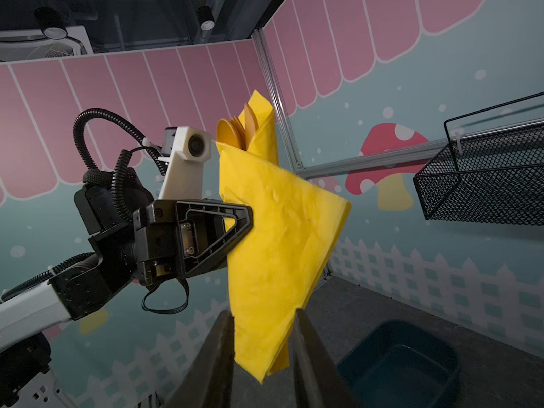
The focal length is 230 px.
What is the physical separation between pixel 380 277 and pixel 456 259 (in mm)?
261

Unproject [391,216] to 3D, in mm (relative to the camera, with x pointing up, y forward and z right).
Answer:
(-32, 688, 351)

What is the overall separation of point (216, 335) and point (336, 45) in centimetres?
75.2

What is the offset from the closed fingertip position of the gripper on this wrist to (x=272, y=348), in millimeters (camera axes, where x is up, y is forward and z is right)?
(-48, 69, 5)

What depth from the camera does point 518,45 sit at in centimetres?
38.3

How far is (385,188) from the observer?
67.4 centimetres

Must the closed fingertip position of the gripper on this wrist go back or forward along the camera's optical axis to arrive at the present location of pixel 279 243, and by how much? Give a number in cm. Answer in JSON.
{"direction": "forward", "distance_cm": 6.9}

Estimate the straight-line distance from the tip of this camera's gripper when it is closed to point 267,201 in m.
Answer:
0.088

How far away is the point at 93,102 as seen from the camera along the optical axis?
2.013ft

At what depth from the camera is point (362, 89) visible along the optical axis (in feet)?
2.040

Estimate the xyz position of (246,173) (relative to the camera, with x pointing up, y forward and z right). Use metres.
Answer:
(0.023, 0.179, -0.021)

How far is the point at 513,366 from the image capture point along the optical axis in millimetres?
481

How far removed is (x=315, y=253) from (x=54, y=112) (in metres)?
0.778

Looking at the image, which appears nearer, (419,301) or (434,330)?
(434,330)

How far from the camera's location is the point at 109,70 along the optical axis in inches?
24.85

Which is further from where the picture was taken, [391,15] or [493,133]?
[391,15]

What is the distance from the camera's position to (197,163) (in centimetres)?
24.0

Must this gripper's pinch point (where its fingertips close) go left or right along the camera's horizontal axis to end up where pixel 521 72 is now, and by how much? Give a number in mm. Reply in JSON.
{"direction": "right", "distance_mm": 423}

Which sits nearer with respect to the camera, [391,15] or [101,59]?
[391,15]

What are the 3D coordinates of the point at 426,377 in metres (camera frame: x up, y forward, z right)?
(-0.340, 0.505, 0.323)

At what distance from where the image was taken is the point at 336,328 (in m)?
0.699

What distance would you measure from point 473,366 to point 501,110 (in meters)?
0.479

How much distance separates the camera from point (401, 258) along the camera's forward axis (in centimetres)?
71.2

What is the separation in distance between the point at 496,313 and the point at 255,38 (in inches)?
41.73

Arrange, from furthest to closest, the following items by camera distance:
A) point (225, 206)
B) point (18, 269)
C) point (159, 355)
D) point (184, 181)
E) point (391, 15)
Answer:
1. point (159, 355)
2. point (18, 269)
3. point (391, 15)
4. point (184, 181)
5. point (225, 206)

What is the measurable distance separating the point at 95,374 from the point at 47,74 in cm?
76.4

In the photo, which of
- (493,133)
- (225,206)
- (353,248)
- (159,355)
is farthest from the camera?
(353,248)
